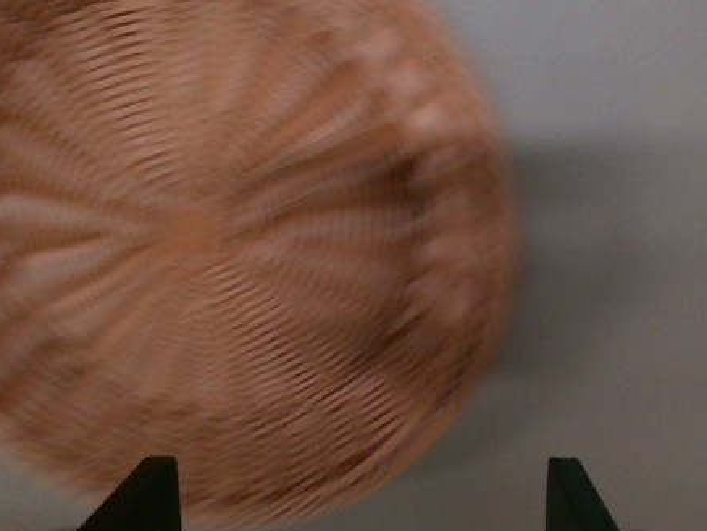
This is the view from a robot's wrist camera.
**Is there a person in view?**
No, nobody is visible.

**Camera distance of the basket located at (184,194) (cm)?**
The camera's distance to the basket located at (184,194) comes out to 31.5 centimeters.

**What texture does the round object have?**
It has a woven, ribbed texture with lines radiating from its center.

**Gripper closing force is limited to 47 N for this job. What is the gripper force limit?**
47 N.

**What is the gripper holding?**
The gripper does not appear to be holding anything; its two dark fingers are apart.

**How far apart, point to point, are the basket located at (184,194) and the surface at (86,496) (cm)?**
Between the basket located at (184,194) and the surface at (86,496), the distance is 15.9 centimeters.

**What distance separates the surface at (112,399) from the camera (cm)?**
The surface at (112,399) is at a depth of 35.3 centimeters.

